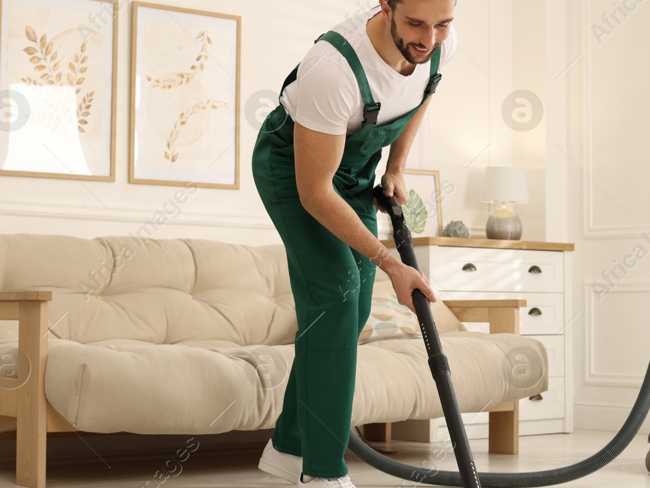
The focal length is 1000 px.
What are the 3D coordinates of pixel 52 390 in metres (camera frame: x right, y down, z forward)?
(-0.71, 0.38, 2.65)

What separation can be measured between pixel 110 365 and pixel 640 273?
2738mm

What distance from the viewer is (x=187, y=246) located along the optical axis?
3.70m

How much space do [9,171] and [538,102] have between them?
250 cm

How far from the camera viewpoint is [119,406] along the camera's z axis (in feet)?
8.56

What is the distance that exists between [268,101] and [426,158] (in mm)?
859

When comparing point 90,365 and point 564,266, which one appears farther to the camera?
point 564,266

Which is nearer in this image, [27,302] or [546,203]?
[27,302]

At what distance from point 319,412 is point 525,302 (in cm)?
161

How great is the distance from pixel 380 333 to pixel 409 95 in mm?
1522

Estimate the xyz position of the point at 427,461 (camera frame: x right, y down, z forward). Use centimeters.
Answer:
(34, 72, 327)

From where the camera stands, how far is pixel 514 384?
130 inches

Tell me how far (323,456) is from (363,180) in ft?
2.11

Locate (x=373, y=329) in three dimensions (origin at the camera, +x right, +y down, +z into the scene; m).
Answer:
(0.17, 0.30, 3.54)

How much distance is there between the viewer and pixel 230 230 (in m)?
4.13

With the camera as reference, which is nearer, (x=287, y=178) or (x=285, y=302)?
(x=287, y=178)

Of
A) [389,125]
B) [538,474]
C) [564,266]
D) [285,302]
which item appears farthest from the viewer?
[564,266]

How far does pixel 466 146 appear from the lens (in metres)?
4.84

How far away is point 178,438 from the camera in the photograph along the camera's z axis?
3.91m

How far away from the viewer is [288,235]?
2.26 metres

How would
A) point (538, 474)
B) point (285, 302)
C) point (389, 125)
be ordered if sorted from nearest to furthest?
point (389, 125) < point (538, 474) < point (285, 302)

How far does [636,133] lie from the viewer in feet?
14.9

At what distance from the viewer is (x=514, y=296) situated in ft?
14.0
